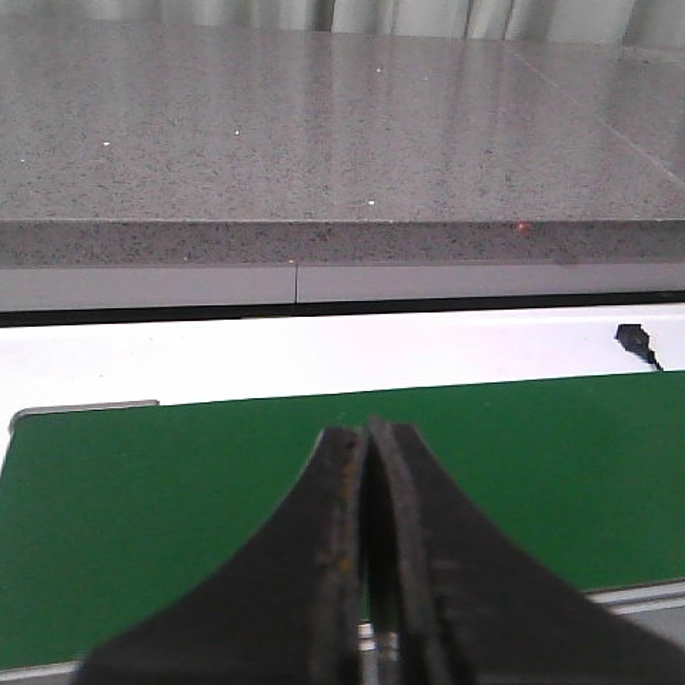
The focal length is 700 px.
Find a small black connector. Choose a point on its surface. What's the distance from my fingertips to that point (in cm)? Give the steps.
Where the fingertips would meet: at (361, 513), depth ≈ 11.6 cm
Small black connector: at (634, 338), depth ≈ 61.7 cm
Ahead = object depth − fingertip depth = 61.7 − 11.6 = 50.1 cm
Right of the fingertips ≈ 23.7 cm
Down from the fingertips ≈ -1.1 cm
Distance = √(ahead² + right² + down²) = √(50.1² + 23.7² + (-1.1)²) = 55.4 cm
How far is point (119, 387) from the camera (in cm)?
52.5
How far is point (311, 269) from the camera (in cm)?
60.3
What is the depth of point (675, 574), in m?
0.34
